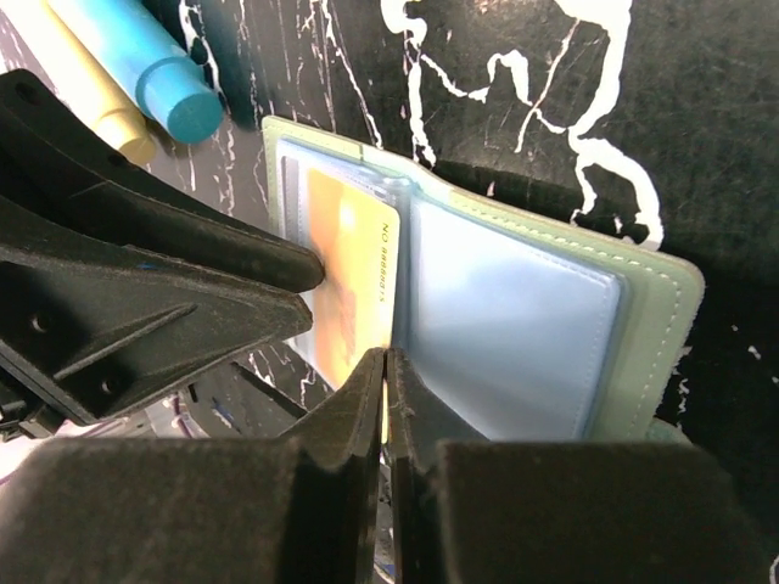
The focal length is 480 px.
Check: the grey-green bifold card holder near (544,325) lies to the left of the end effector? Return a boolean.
false

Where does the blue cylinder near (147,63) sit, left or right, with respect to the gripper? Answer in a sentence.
Horizontally, the blue cylinder near (147,63) is offset from the gripper to the left.

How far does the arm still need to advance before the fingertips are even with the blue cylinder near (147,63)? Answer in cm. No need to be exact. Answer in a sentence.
The remaining forward travel before the fingers are even with the blue cylinder near (147,63) is 11 centimetres.

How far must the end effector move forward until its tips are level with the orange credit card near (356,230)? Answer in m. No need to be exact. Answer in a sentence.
The approach depth from the fingertips to the orange credit card near (356,230) is about 0.03 metres.

